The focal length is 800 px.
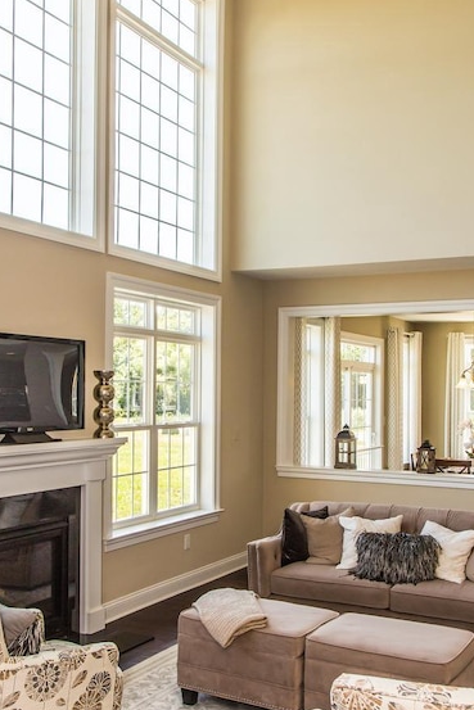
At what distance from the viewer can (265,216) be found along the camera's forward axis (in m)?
7.23

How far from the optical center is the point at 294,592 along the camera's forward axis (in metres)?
5.25

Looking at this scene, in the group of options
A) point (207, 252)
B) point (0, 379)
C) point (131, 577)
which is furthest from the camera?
point (207, 252)

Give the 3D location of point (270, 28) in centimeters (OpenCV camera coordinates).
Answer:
(30, -293, 734)

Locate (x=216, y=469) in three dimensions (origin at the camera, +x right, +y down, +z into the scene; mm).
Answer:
(-183, 1013, 7062)

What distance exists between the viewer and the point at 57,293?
516 cm

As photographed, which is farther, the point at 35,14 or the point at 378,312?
the point at 378,312

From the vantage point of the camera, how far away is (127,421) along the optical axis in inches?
241

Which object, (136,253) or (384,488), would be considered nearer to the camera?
(136,253)

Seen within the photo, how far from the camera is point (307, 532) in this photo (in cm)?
559

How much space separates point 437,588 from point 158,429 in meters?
2.57

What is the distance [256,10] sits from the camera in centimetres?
742

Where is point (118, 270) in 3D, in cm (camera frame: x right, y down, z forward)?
(-85, -61, 580)

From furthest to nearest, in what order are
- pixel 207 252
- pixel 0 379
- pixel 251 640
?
1. pixel 207 252
2. pixel 0 379
3. pixel 251 640

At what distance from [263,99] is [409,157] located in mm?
1513

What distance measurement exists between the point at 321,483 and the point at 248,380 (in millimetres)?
1215

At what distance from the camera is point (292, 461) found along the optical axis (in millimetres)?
7931

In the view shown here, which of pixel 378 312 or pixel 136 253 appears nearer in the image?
pixel 136 253

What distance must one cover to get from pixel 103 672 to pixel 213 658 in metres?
0.90

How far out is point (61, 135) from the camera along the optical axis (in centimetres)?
544

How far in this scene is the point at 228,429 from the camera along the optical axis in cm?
732

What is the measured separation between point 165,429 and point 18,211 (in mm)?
2264

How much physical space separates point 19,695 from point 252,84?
233 inches
